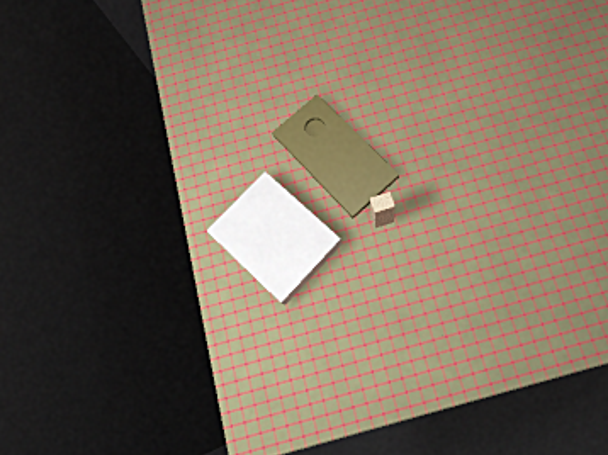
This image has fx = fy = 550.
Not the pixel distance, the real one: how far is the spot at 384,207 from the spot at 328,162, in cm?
13.8

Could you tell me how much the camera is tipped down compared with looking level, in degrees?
74

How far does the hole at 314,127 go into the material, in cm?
0.7

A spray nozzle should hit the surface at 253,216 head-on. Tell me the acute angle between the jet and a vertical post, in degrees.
0

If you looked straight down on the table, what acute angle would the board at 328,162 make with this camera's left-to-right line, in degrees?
49

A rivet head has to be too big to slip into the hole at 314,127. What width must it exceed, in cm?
3.0

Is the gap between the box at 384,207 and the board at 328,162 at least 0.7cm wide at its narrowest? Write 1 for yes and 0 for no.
1

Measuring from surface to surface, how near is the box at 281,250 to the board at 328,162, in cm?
3.6

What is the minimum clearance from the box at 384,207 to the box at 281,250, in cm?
5.1

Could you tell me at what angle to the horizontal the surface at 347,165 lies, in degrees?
0

